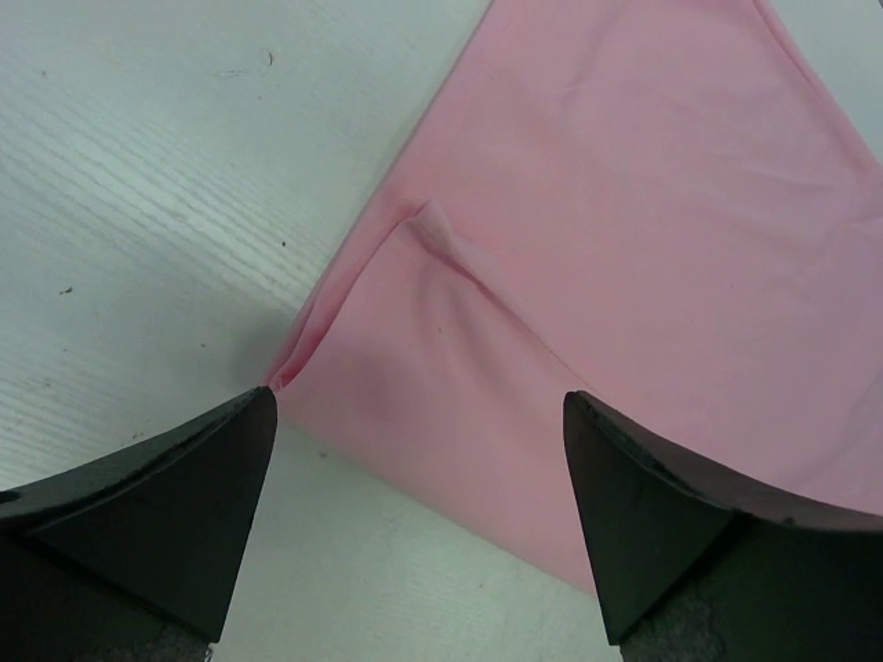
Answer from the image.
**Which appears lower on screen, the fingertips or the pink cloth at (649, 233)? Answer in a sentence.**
In the image, the fingertips appear lower than the pink cloth at (649, 233).

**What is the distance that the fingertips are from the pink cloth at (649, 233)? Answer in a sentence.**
I'd put it at 20.1cm.

